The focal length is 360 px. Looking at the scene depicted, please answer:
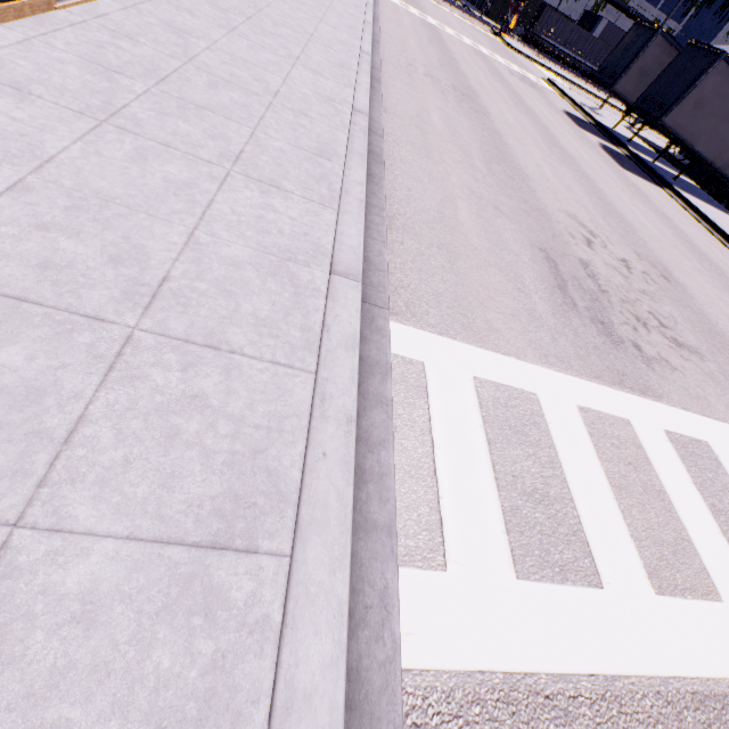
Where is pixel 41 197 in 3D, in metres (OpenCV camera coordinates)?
(-2.49, -1.29, 2.81)

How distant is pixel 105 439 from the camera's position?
1.97 meters

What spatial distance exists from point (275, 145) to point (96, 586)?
498cm

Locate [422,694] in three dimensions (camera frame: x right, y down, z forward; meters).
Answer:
(0.32, 1.83, 2.03)

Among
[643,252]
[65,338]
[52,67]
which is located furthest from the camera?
[643,252]

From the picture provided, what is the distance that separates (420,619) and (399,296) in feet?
10.1

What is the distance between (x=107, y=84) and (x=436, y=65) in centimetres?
1515

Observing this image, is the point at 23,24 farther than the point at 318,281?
Yes

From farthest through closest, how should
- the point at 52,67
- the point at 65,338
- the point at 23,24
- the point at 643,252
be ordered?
the point at 643,252 > the point at 23,24 > the point at 52,67 > the point at 65,338

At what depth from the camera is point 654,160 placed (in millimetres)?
20359

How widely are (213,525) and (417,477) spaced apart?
1529 mm

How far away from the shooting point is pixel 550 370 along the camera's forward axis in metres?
4.45

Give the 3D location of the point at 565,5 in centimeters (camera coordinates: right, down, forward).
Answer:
(3228, -5771, 5853)

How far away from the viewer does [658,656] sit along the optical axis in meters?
2.69

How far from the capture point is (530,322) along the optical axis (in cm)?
497

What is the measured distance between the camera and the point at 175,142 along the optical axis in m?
3.95

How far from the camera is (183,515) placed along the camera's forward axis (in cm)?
189

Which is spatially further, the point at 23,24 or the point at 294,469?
the point at 23,24

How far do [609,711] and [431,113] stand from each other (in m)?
11.7

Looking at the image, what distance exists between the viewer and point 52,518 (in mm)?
1690

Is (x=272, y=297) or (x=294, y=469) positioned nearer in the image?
(x=294, y=469)

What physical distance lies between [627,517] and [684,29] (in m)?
93.9

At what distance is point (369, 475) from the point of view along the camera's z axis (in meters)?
2.63
